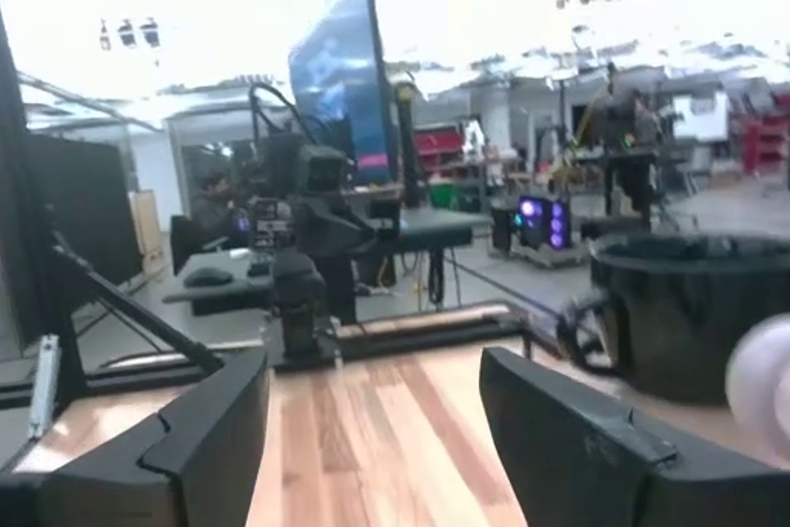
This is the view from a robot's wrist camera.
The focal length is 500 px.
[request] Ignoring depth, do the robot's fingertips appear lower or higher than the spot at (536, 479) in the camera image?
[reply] Higher.
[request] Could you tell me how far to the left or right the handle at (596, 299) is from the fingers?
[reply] Right 0.15m.
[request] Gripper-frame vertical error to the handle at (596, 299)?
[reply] Down 0.06m.
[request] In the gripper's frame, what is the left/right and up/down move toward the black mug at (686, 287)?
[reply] Right 0.18m, down 0.04m.
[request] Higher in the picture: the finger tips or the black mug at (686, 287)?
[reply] The black mug at (686, 287).
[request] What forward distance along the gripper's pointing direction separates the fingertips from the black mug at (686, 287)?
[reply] 0.15m.
